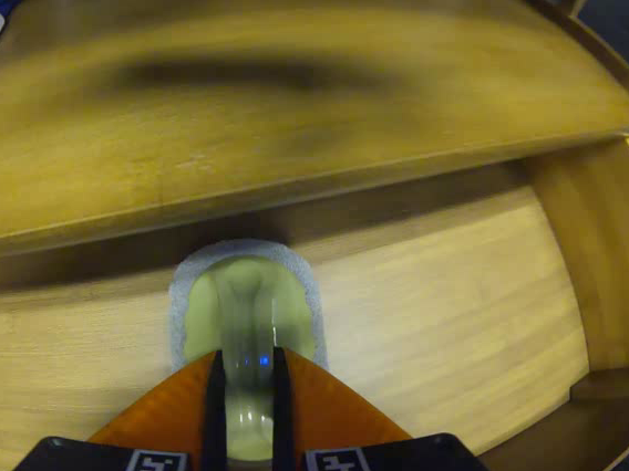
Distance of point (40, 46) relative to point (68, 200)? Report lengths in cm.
10 cm.
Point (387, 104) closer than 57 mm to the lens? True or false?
False.
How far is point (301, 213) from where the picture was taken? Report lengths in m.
0.21 m.
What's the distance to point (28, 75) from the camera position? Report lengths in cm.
9 cm.
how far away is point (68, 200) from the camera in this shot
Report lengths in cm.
8 cm.
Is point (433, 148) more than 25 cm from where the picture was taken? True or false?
False.
